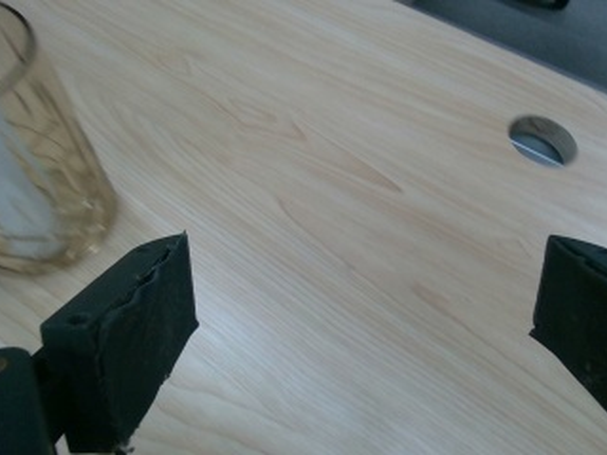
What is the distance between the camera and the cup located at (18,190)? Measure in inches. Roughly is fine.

7 in

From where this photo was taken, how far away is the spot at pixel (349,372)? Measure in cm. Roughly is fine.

19 cm

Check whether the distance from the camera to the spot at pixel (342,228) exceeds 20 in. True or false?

false

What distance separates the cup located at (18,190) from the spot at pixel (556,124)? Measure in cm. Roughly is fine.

33 cm

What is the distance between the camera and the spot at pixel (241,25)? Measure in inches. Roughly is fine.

13 in

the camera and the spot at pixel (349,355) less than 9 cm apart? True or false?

false

